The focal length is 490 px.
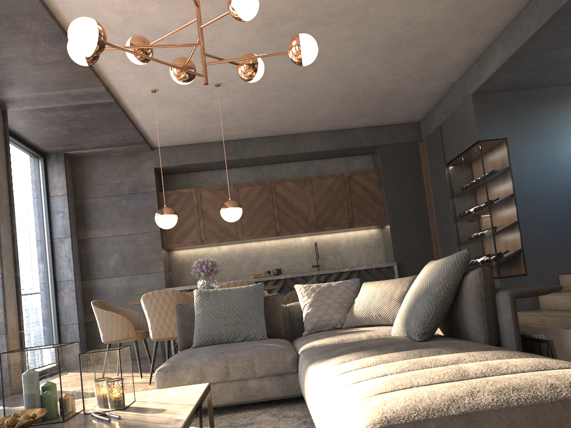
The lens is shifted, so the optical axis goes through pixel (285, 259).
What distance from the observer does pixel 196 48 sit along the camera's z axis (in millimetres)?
4631

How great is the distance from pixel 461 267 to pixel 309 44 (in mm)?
1669

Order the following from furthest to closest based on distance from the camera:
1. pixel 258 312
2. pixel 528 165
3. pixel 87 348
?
pixel 87 348 → pixel 528 165 → pixel 258 312

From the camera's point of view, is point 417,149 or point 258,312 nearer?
point 258,312

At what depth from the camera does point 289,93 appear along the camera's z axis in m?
5.90

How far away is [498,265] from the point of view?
5.66m

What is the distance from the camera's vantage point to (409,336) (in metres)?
2.44

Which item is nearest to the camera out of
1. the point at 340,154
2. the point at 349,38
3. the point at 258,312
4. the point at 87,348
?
the point at 258,312

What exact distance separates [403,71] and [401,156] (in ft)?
6.39

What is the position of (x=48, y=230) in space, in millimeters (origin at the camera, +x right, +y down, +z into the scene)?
(-3258, -386, 6762)

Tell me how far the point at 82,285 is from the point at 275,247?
114 inches

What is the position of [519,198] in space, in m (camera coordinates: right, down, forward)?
(2.73, -0.70, 5.74)

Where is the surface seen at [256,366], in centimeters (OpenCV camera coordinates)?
(-17, 62, 287)

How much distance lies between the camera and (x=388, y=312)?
326cm

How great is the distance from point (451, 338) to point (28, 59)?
4.28m

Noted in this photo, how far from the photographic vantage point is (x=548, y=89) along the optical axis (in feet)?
19.2

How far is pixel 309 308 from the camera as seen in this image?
358 centimetres

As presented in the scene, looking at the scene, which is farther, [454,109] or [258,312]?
[454,109]

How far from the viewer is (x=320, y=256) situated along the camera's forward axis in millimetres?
7792

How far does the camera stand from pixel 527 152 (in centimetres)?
578

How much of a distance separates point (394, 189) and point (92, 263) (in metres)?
4.58

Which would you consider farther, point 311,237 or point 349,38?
point 311,237

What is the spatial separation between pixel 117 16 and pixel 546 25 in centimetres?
368
